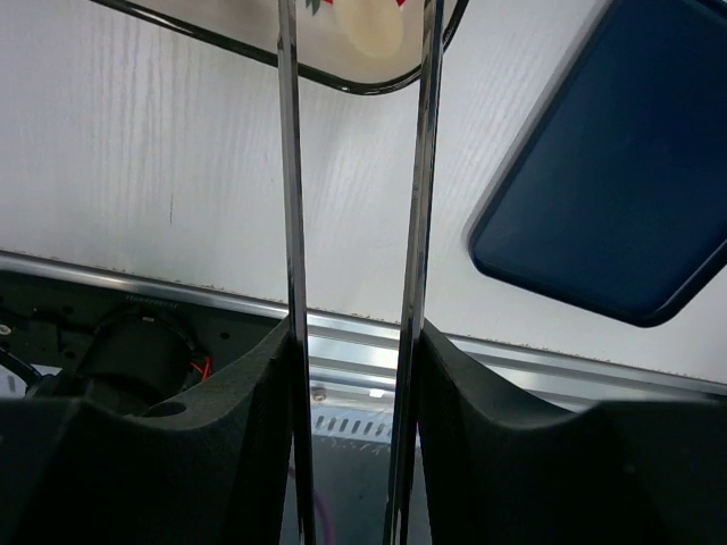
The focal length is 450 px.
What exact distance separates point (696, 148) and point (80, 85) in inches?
14.12

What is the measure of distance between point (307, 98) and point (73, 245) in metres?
0.172

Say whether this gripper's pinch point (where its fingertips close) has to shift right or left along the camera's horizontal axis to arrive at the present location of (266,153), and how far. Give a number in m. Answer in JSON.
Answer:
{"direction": "left", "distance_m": 0.053}

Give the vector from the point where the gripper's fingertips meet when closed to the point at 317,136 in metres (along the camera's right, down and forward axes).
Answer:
(-0.023, -0.096, 0.102)

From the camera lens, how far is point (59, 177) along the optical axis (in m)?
0.250

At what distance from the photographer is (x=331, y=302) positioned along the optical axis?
31.6 centimetres

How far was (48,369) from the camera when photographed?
31.3 cm

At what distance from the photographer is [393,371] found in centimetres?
35.8

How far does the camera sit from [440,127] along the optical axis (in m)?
0.256

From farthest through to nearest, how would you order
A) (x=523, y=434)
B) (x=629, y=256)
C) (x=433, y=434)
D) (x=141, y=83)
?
(x=629, y=256) > (x=141, y=83) > (x=433, y=434) > (x=523, y=434)

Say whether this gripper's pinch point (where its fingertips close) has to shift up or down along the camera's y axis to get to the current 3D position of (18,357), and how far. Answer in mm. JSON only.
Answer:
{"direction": "down", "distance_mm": 39}

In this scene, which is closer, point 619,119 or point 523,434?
point 523,434

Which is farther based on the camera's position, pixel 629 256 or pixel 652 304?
pixel 652 304

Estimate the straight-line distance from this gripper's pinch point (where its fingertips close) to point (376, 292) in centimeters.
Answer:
16.6

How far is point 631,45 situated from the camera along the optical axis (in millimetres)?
240

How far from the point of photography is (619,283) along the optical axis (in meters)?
0.332

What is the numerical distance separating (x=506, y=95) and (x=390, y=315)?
164 mm

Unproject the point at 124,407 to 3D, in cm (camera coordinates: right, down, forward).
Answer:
(-11.5, 6.3, 21.2)

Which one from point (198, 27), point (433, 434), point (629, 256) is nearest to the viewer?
point (433, 434)

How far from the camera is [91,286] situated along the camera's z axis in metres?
0.289

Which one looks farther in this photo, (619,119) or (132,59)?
(619,119)

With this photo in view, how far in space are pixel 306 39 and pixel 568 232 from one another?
0.679 feet

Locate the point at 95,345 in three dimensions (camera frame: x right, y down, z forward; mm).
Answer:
(-168, 44, 276)

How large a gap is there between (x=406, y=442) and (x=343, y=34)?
0.625 ft

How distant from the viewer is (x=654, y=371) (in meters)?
0.392

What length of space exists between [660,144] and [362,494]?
15.41 inches

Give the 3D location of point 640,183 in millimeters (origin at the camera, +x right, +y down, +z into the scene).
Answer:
(179, -60, 287)
